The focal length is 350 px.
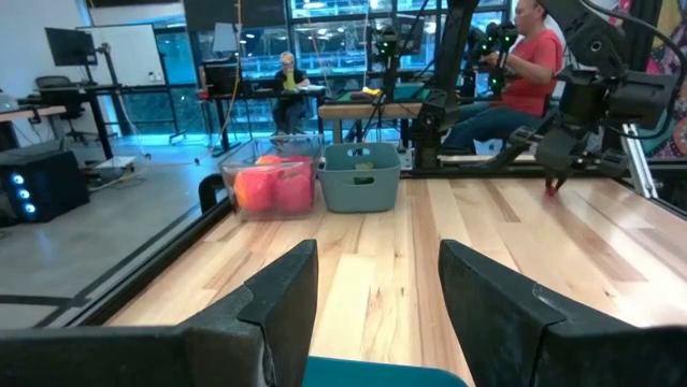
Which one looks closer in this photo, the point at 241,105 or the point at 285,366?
the point at 285,366

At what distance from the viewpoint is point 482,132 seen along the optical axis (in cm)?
210.9

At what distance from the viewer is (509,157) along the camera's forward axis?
0.725 metres

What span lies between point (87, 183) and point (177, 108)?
1675mm

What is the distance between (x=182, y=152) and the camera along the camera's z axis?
485.3 cm

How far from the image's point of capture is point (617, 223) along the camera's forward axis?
0.510 metres

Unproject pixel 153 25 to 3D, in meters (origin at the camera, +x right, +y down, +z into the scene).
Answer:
(-2.455, -2.170, 4.494)

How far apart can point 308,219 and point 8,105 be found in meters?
3.582

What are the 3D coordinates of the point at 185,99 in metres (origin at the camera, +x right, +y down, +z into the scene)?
(-2.146, -1.277, 4.739)

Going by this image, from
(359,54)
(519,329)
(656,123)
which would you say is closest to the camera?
(519,329)

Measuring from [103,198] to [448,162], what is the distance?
141.05 inches

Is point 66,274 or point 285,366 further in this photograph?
point 66,274

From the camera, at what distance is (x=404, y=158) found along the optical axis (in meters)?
0.803

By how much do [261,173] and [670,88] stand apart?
0.589 meters

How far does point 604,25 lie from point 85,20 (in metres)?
5.610

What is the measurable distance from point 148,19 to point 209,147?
180.0 centimetres

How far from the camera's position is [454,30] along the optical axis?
0.636 meters

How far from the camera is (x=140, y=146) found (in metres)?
4.937

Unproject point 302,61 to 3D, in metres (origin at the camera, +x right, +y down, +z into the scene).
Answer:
(-0.512, -1.650, 4.381)

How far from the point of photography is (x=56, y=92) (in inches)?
130.97

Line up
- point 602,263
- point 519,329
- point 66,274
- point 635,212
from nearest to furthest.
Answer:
point 519,329 → point 602,263 → point 635,212 → point 66,274

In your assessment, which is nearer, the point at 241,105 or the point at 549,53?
the point at 549,53

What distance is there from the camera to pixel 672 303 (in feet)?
1.121
